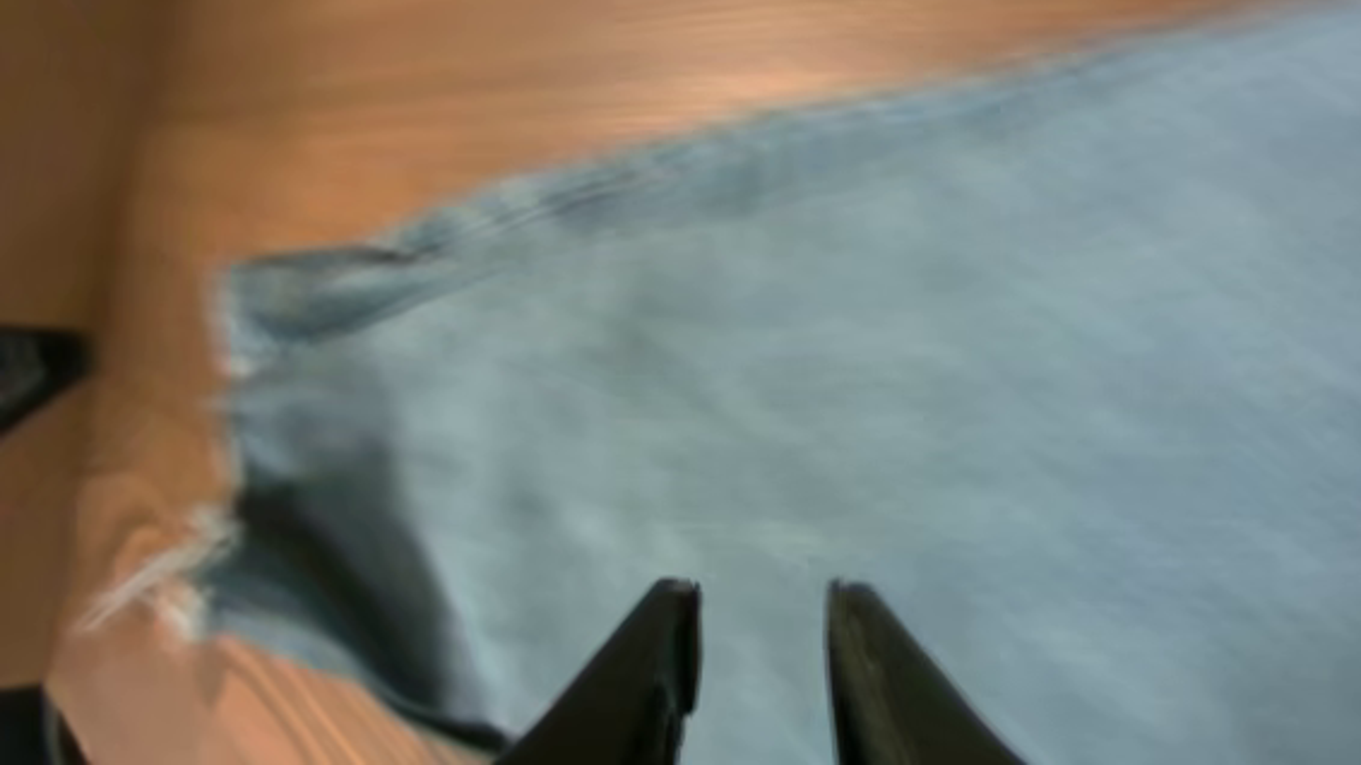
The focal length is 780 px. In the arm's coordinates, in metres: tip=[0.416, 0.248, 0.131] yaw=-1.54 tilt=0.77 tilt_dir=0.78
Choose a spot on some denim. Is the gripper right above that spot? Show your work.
Denim: at (1039, 342)
Going straight down, the gripper lands at: (1047, 504)
Offset right in the image ≈ -0.001 m
Offset up in the image ≈ 0.044 m
Image right, in the arm's axes = (cos(yaw), sin(yaw)) = (cos(-1.54), sin(-1.54)) = (0.031, -1.000)
Image up, in the arm's axes = (-sin(yaw), cos(yaw)) = (1.000, 0.031)
Move = offset right · image right + offset up · image up = -0.001 · (0.031, -1.000) + 0.044 · (1.000, 0.031) = (0.044, 0.002) m
New position = tip + move = (0.416, 0.248) + (0.044, 0.002) = (0.460, 0.250) m
Distance to move = √(0.044² + 0.002²) = 0.044 m
Lined up (within 0.02 m)? 0.044 ≥ 0.02, so no
